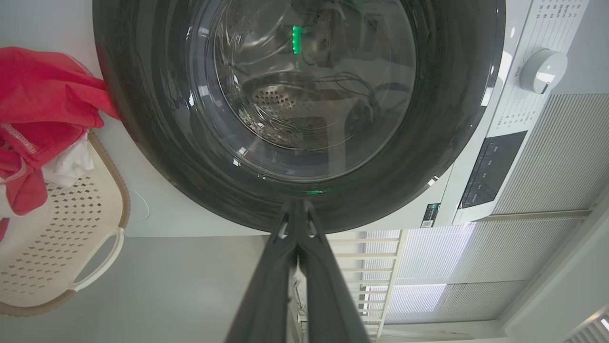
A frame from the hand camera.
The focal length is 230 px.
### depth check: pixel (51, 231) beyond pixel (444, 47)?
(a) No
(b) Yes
b

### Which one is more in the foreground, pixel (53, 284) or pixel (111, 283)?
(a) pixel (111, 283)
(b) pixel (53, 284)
b

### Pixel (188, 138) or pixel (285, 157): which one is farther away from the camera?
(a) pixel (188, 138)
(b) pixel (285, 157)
b

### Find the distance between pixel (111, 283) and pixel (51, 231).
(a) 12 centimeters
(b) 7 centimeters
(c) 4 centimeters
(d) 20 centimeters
d

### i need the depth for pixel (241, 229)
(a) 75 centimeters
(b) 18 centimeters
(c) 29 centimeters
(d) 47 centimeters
d

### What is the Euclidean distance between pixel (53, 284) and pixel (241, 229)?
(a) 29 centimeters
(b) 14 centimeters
a

